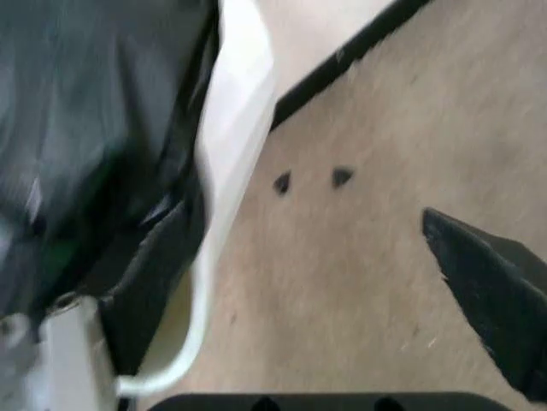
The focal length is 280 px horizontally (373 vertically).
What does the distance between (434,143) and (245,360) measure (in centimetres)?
50.4

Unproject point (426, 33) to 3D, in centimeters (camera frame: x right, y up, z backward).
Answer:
(31.2, 26.0, -54.8)

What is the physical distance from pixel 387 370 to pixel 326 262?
7.08 inches

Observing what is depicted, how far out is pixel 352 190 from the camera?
569 millimetres

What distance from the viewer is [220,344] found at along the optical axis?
664mm

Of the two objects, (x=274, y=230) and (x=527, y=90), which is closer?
(x=527, y=90)

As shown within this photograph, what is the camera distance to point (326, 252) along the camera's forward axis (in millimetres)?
570

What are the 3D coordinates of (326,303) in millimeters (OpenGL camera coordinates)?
(111, -140, -543)

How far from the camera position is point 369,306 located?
1.635ft

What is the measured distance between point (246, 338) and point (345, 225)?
29.1cm

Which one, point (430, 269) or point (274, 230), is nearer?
point (430, 269)

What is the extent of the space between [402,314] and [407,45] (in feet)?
1.323

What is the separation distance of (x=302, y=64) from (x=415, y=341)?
18.01 inches

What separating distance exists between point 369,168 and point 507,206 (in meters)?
0.222

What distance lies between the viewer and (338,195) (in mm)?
583

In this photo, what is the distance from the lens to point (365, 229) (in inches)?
21.13

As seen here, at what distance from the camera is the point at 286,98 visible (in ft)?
2.166

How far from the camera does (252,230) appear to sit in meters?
0.689

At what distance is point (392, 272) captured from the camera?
490 millimetres

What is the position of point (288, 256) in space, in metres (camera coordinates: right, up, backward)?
(0.041, -0.081, -0.617)
